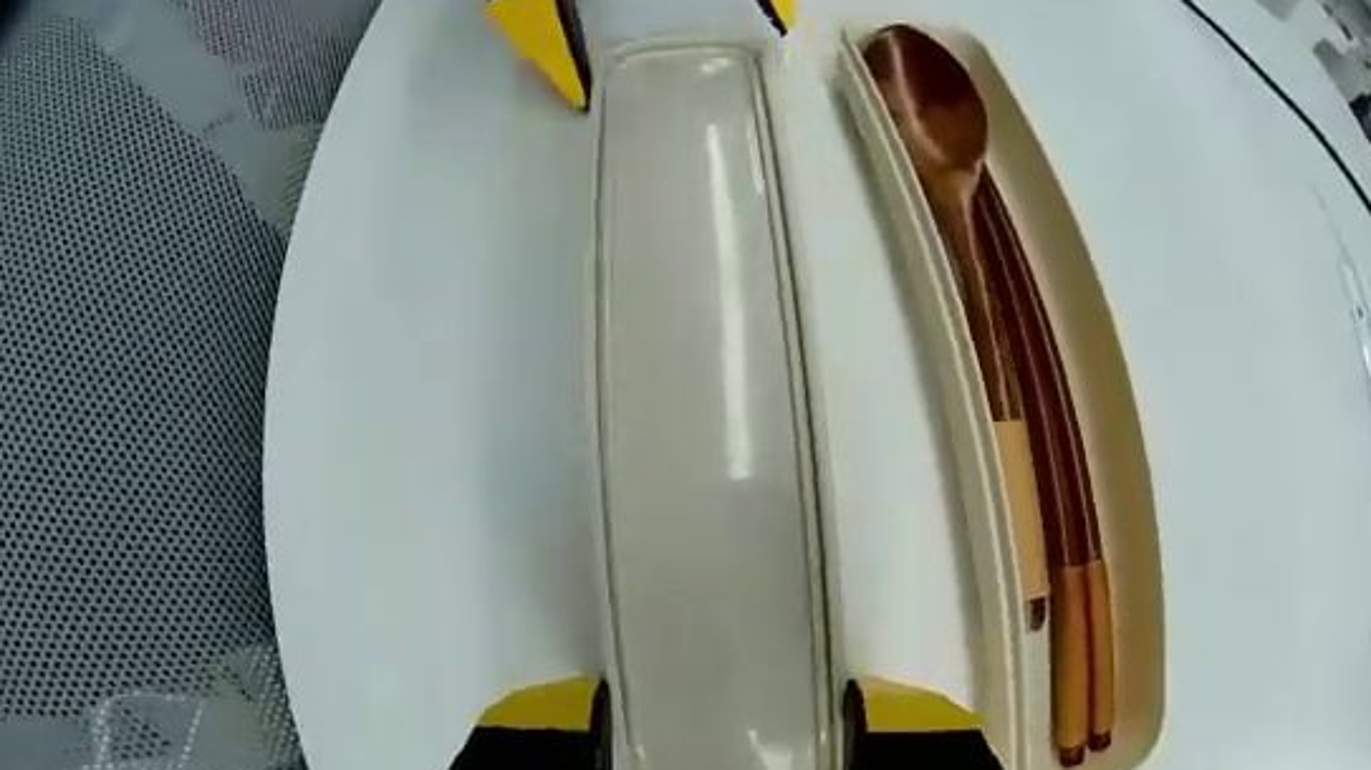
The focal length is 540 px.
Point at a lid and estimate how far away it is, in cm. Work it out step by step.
Location: (703, 362)
Endpoints: (599, 449), (813, 431)
Size in pixels = sqrt((813 - 599)^2 + (449 - 431)^2) = 215 px
True size: about 5.2 cm
Depth = focal length * true size / size in pixels = 540 * 5.2 / 215 = 13.1 cm
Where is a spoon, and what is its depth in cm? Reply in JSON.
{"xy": [937, 99], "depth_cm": 12.6}
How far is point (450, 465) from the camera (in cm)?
13.2
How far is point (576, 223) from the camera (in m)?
0.141
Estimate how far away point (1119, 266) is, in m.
0.138
